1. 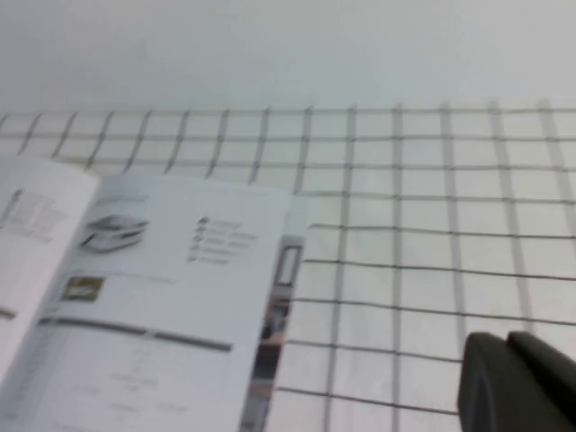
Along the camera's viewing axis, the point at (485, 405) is 10cm out.
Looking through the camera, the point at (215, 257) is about 48cm away.
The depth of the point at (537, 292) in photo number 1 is 43cm.
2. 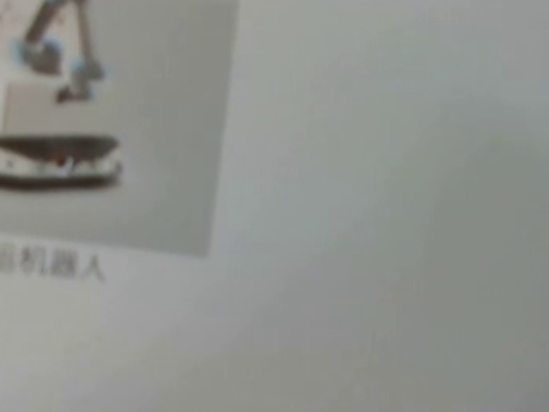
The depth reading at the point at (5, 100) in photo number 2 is 12cm.
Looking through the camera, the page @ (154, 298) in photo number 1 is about 45cm away.
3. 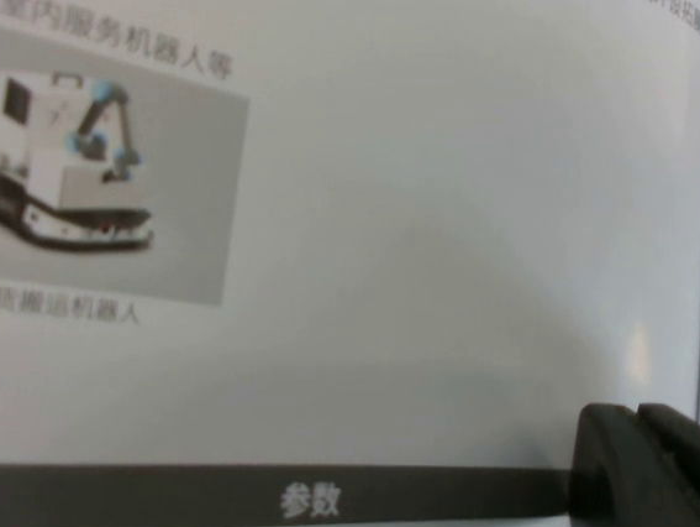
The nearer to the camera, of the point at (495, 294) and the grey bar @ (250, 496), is the grey bar @ (250, 496).
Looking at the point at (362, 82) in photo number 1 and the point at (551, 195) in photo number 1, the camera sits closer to the point at (551, 195) in photo number 1.
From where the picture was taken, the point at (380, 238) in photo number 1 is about 49cm away.
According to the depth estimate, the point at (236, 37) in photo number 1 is 54cm from the camera.
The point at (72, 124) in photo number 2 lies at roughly 12cm from the camera.
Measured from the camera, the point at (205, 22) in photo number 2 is 13cm away.
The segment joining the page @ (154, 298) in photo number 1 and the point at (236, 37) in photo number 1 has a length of 27cm.
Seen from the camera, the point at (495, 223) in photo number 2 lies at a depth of 14cm.
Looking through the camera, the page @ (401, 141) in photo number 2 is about 14cm away.
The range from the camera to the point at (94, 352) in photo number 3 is 9cm.
